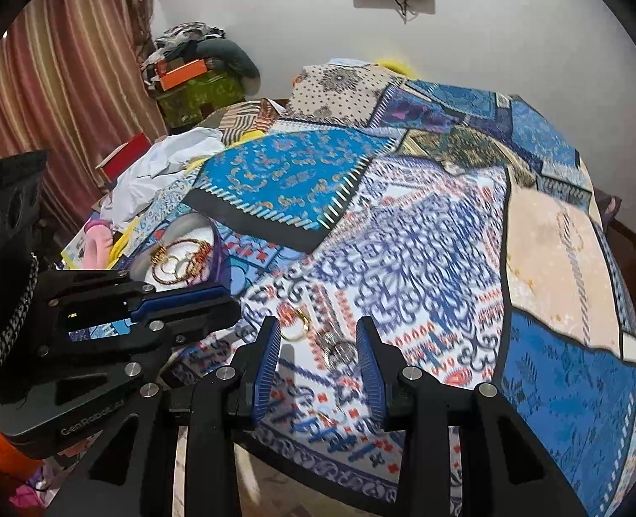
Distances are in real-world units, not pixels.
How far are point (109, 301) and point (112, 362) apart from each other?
4.7 centimetres

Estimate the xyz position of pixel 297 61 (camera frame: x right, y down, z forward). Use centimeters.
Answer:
(-11.7, -118.4, 121.9)

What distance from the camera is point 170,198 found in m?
0.332

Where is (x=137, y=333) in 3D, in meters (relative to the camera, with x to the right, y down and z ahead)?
(-0.078, 0.033, 0.089)

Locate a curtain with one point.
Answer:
(52, 89)

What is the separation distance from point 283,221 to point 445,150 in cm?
27.4

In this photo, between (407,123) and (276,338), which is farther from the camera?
(407,123)

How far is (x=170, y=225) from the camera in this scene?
9.00 inches

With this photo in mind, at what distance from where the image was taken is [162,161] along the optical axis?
67.3 cm

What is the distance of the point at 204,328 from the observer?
0.113 m

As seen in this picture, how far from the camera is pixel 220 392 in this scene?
66 millimetres

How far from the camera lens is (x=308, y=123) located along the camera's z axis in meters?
0.526

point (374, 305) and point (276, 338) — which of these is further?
point (374, 305)

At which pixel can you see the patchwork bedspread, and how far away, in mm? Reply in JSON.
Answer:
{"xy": [407, 235], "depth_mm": 168}

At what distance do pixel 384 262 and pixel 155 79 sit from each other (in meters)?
1.818

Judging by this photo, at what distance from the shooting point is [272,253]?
232 mm

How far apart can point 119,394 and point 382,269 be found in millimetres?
150

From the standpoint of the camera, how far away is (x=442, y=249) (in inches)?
6.30
